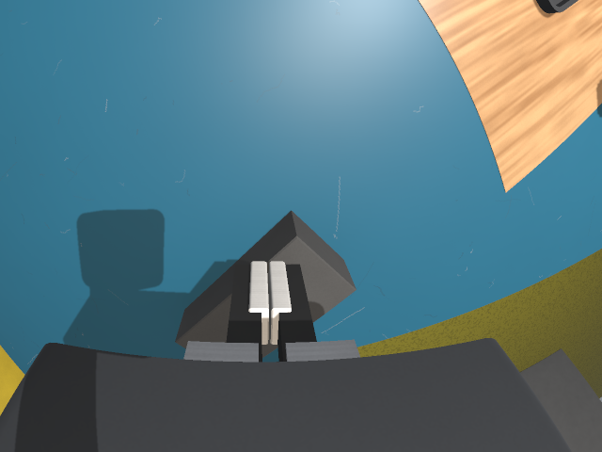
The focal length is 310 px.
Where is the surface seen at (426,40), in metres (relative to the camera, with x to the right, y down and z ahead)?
(0.064, -0.089, 0.126)

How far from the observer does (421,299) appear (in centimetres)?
19.3

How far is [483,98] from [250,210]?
140 mm

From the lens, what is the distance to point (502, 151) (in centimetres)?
15.4

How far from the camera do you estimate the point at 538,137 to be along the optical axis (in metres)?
0.15

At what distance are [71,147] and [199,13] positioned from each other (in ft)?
0.31

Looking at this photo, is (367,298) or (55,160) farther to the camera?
(367,298)

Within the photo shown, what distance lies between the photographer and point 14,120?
11.2 cm

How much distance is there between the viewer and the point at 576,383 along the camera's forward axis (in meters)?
1.22

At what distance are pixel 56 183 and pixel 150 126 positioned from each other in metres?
0.07

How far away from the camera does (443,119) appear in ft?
0.47

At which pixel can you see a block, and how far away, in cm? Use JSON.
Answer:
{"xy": [272, 247], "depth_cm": 14.1}

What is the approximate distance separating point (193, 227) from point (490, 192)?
17.3cm

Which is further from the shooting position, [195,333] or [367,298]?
[367,298]

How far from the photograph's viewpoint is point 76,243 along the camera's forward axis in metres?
0.15

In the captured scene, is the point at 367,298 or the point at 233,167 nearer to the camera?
the point at 233,167

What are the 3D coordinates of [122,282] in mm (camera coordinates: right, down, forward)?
(-107, 35, 163)

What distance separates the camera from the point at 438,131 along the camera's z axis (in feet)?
0.48
